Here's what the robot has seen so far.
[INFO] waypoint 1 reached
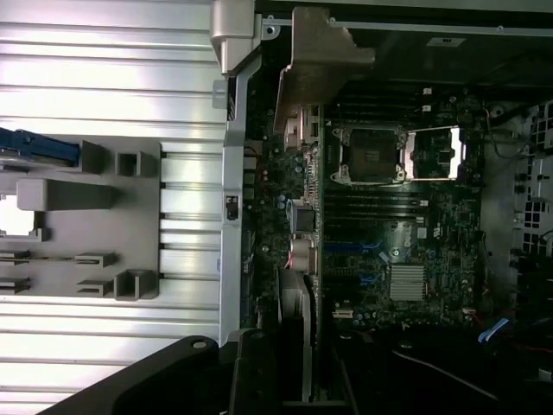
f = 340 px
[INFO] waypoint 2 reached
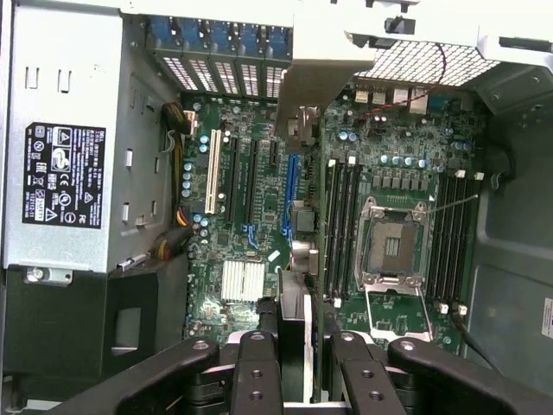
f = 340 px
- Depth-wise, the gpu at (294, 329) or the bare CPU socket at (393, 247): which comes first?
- The gpu
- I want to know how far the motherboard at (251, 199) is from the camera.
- 14.3 inches
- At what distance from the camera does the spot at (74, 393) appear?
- 9.1 inches
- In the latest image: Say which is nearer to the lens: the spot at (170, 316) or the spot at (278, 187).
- The spot at (170, 316)
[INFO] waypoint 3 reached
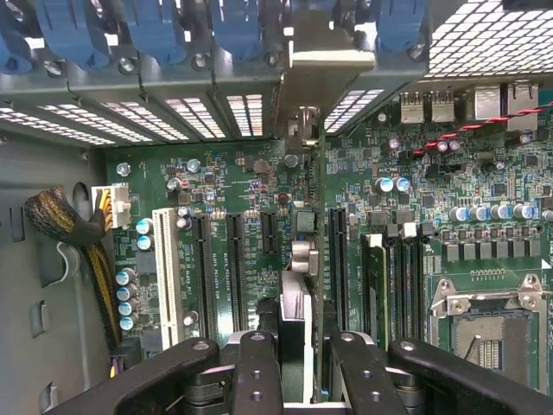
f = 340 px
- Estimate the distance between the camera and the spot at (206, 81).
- 3.8 inches
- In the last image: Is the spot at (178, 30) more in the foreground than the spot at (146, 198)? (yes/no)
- Yes
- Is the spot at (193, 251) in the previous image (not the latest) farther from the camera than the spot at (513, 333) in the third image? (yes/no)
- Yes
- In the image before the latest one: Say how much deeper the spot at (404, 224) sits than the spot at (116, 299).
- 5.6 inches
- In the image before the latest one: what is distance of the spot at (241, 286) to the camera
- 14.3 inches
